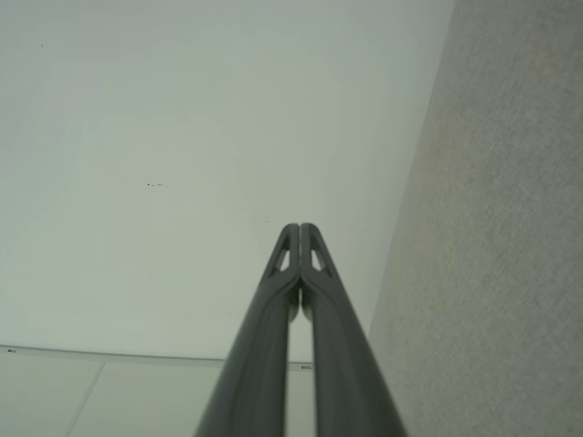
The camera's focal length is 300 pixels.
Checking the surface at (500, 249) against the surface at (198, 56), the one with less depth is the surface at (500, 249).
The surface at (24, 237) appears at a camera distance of 0.774 meters.
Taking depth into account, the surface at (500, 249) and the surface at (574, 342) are 0.070 meters apart.
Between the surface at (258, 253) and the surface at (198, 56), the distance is 0.466 meters.
